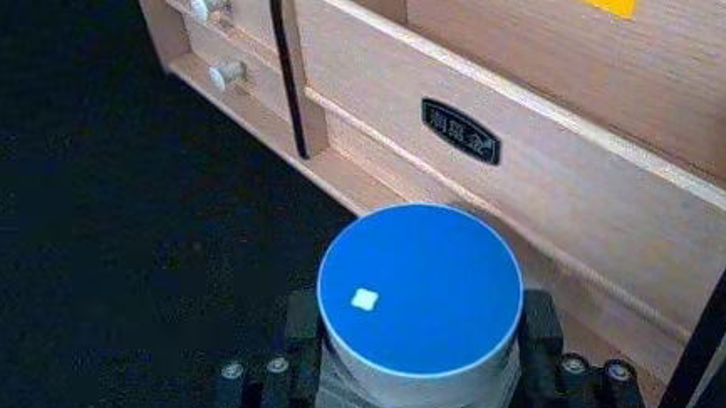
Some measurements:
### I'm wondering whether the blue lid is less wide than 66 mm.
Yes

